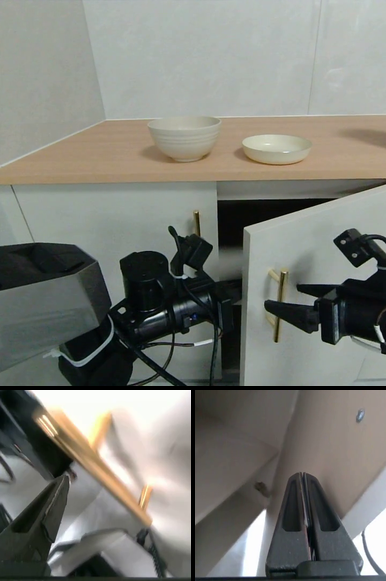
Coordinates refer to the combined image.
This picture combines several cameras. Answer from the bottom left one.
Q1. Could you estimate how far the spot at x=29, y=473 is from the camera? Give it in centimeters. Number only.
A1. 67.8

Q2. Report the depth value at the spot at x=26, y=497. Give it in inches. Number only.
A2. 28.7

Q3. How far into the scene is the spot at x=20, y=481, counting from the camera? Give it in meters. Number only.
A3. 0.681

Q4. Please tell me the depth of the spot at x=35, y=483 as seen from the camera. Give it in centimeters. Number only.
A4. 71.3

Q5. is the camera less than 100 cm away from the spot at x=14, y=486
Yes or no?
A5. yes

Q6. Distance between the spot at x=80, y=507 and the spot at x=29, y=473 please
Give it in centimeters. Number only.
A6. 33.2

